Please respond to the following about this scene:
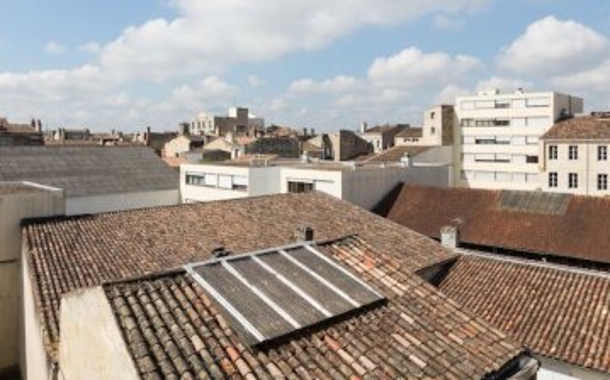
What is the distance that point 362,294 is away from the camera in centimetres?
805

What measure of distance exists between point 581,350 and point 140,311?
12471mm

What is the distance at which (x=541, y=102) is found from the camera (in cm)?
5807

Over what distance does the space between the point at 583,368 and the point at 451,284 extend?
4562 millimetres

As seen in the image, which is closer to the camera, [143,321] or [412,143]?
[143,321]

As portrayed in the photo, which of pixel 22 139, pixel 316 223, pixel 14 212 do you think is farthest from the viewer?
pixel 22 139

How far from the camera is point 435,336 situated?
24.7ft

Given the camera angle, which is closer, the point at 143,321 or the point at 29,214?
the point at 143,321

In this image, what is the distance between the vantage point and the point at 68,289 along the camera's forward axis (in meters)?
12.4

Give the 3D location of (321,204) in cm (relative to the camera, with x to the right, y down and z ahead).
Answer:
(67, 60, 2281)

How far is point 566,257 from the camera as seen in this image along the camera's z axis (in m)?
24.5

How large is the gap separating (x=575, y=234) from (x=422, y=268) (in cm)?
1234

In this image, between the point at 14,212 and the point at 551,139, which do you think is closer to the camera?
the point at 14,212

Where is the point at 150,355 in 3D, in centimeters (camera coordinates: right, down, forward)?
(-177, 186, 561)

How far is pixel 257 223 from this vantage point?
1914cm

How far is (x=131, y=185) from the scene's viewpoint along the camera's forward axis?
29.1 metres

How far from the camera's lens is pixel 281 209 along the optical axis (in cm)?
2115

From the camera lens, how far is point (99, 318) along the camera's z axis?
6.28 meters

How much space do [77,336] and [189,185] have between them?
28.0 metres

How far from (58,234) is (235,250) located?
221 inches

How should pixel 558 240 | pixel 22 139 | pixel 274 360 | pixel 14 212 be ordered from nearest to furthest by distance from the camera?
1. pixel 274 360
2. pixel 14 212
3. pixel 558 240
4. pixel 22 139

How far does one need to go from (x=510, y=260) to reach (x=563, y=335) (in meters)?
4.41

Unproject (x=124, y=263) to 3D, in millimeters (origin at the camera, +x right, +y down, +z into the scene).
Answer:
(-5289, 2135, 14178)
